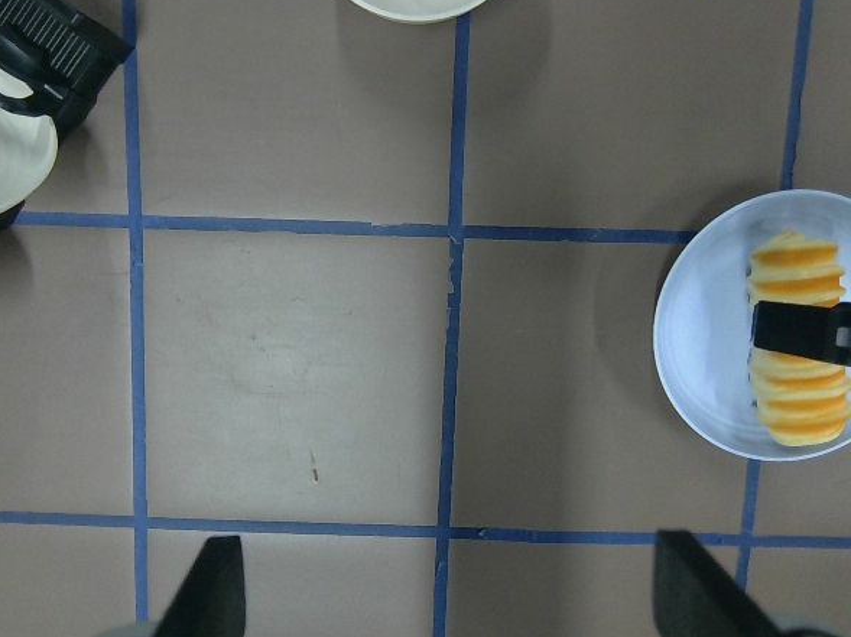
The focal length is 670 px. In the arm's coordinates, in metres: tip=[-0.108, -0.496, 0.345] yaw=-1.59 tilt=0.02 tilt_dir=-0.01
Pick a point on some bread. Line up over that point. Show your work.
Bread: at (801, 393)
Going straight down, the gripper lands at: (412, 337)
Gap right in the image ≈ 0.272 m
Gap up in the image ≈ -0.039 m
Image right, in the arm's axes = (cos(yaw), sin(yaw)) = (cos(-1.59), sin(-1.59)) = (-0.019, -1.000)
Image up, in the arm's axes = (-sin(yaw), cos(yaw)) = (1.000, -0.019)
Move = gap right × image right + gap up × image up = 0.272 × (-0.019, -1.000) + (-0.039) × (1.000, -0.019) = (-0.044, -0.271) m
New position = tip + move = (-0.108, -0.496) + (-0.044, -0.271) = (-0.152, -0.767) m
Distance to move = √((-0.044)² + (-0.271)²) = 0.275 m
Lined up already (within 0.02 m)? 0.275 ≥ 0.02, so no
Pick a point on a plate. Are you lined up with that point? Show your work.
Plate: at (701, 332)
Going straight down, the gripper lands at: (412, 337)
Gap right in the image ≈ 0.219 m
Gap up in the image ≈ -0.001 m
Image right, in the arm's axes = (cos(yaw), sin(yaw)) = (cos(-1.59), sin(-1.59)) = (-0.019, -1.000)
Image up, in the arm's axes = (-sin(yaw), cos(yaw)) = (1.000, -0.019)
Move = gap right × image right + gap up × image up = 0.219 × (-0.019, -1.000) + (-0.001) × (1.000, -0.019) = (-0.005, -0.219) m
New position = tip + move = (-0.108, -0.496) + (-0.005, -0.219) = (-0.113, -0.715) m
Distance to move = √((-0.005)² + (-0.219)²) = 0.219 m
Lined up (within 0.02 m)? 0.219 ≥ 0.02, so no
